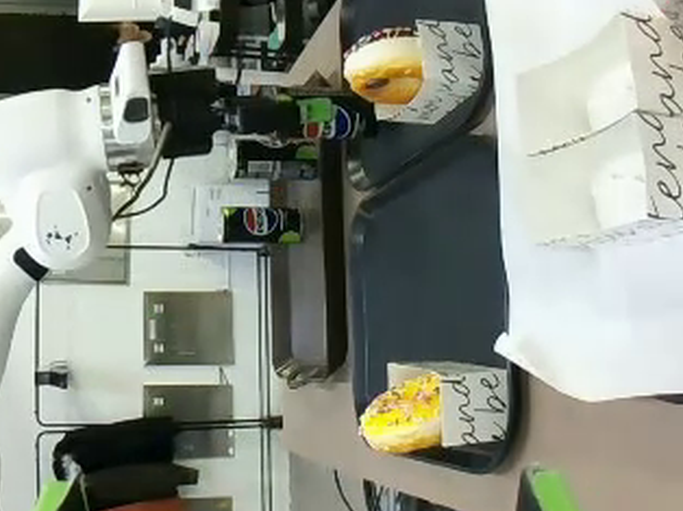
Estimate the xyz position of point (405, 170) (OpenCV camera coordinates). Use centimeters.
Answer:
(6.2, -8.1, 75.2)

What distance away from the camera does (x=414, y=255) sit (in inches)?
28.80

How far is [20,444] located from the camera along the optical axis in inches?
176.02

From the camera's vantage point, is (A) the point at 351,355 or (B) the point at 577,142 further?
(A) the point at 351,355

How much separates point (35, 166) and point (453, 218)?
38.1cm

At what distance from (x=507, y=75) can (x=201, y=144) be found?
353mm

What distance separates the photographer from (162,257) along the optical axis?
189.36 inches

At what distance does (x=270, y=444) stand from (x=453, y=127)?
442.3 centimetres

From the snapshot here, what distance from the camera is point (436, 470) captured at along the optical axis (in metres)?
0.68

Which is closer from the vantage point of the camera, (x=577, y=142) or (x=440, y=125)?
(x=577, y=142)

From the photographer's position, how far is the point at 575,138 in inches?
16.45

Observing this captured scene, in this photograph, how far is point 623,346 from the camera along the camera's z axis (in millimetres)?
407

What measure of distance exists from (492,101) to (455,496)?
1.066 ft

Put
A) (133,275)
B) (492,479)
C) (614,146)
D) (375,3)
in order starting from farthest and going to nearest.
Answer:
(133,275) → (375,3) → (492,479) → (614,146)

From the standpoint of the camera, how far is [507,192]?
481 millimetres

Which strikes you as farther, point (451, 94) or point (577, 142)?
point (451, 94)

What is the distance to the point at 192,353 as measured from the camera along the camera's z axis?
15.765ft

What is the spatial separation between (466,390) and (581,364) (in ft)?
0.46

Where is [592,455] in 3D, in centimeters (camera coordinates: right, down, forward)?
(15.9, 12.4, 46.8)

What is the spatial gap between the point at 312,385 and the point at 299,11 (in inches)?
95.37

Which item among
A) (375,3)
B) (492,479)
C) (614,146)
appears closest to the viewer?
(614,146)

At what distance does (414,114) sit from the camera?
2.137 feet

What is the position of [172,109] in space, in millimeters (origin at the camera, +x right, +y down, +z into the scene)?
(-156, -136, 713)
